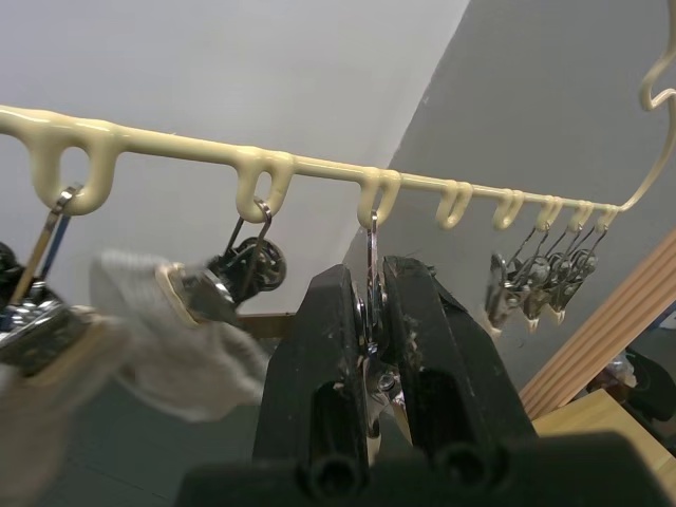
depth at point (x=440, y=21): 0.864 m.
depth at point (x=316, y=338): 0.074 m.
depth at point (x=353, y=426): 0.063 m.
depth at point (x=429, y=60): 0.913 m.
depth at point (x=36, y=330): 0.129 m.
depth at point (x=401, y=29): 0.846 m.
